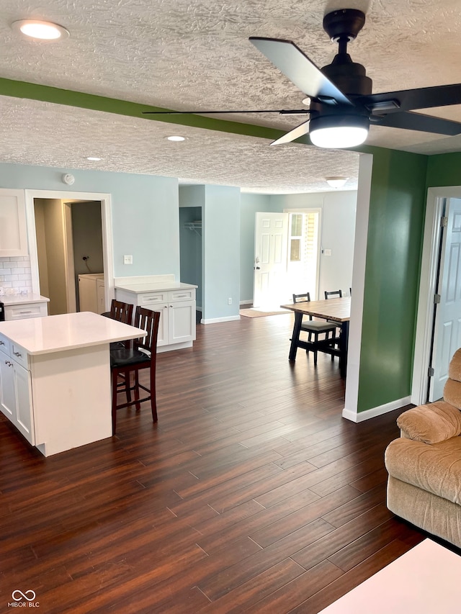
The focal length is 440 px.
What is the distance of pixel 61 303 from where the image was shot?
736 cm

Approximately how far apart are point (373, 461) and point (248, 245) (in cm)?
667

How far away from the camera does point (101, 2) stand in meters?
1.39

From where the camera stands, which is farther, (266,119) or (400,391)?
(400,391)

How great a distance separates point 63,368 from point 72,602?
1.61m

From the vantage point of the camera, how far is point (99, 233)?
744cm

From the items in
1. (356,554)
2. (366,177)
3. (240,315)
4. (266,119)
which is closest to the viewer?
(356,554)

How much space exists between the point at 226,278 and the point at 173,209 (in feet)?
6.18

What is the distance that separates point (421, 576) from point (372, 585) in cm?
16

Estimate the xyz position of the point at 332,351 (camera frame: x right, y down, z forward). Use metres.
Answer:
(1.23, 0.54, 5.30)

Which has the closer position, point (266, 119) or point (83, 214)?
point (266, 119)

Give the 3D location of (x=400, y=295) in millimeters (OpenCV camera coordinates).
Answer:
(1556, -105, 4020)

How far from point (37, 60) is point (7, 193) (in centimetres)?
335

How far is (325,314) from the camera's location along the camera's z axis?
15.8 feet

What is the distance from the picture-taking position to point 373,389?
13.0ft

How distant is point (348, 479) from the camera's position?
2961mm

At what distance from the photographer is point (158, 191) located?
6.11 metres

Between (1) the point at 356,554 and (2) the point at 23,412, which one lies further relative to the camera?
(2) the point at 23,412

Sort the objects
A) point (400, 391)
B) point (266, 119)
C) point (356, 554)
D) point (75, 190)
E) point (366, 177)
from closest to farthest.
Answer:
point (356, 554) < point (266, 119) < point (366, 177) < point (400, 391) < point (75, 190)

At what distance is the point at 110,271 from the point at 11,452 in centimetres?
302

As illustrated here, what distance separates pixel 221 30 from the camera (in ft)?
5.16

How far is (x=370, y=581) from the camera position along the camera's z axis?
127 centimetres

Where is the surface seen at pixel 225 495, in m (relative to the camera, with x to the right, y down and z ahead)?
(-0.03, 1.19, 2.77)
